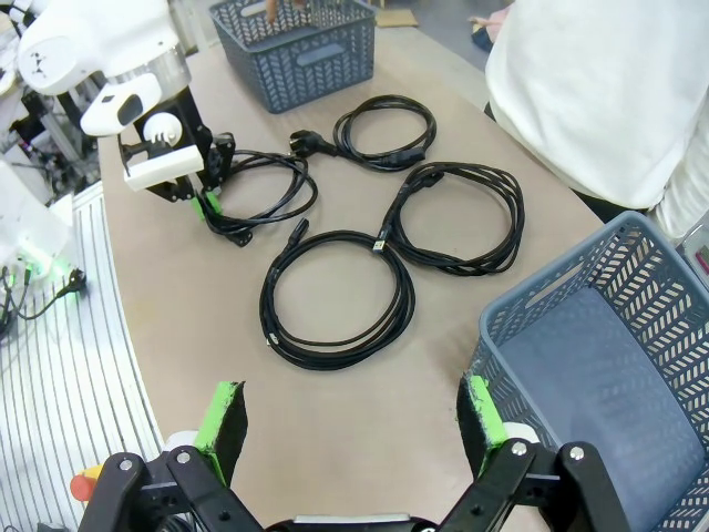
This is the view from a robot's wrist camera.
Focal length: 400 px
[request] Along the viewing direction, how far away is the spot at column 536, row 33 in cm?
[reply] 42.2
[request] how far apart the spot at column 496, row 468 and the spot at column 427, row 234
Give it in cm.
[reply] 40.3
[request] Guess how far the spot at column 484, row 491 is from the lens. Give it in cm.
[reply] 8.0
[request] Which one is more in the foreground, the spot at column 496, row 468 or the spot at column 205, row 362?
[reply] spot at column 496, row 468
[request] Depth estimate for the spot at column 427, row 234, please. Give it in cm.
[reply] 47.5
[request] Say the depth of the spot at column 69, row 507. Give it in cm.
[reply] 44.3
